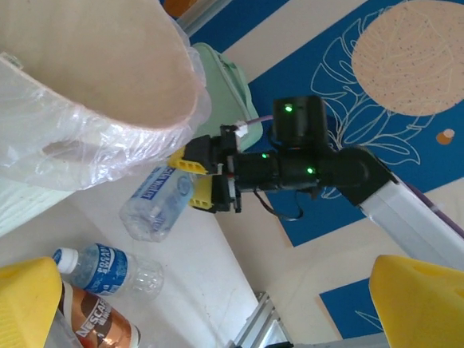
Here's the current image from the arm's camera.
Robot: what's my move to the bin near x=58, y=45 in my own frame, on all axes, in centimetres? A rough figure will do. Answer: 19 cm to the left, 3 cm up, 33 cm forward
